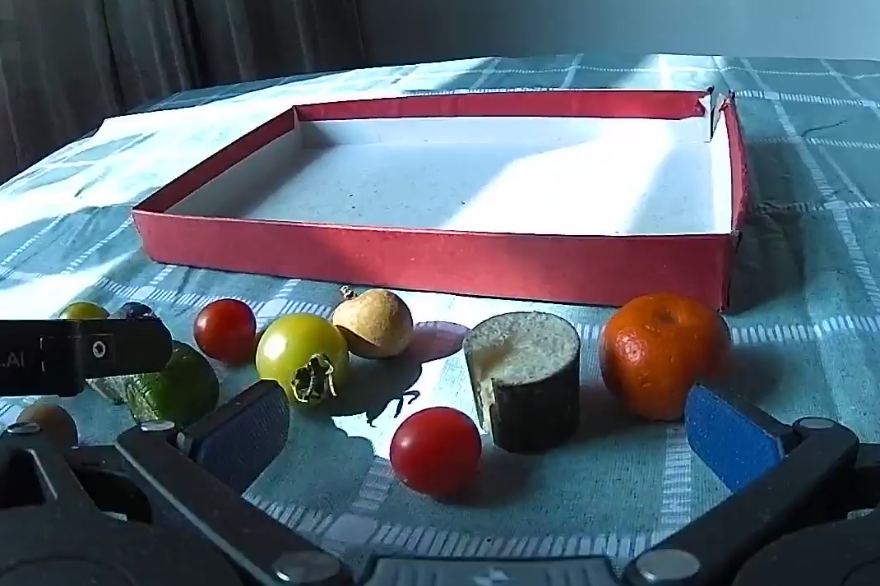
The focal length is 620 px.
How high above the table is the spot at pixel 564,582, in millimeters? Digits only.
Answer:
90
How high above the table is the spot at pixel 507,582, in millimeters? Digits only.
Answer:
90
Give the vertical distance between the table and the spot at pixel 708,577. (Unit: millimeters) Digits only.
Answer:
87
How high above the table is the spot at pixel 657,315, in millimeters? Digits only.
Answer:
29
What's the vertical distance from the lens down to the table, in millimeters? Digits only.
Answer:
146
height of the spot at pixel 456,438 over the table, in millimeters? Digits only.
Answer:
16
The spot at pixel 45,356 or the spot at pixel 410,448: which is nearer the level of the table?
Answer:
spot at pixel 410,448
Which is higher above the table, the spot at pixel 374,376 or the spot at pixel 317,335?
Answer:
spot at pixel 317,335
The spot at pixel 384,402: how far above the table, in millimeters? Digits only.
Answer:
0
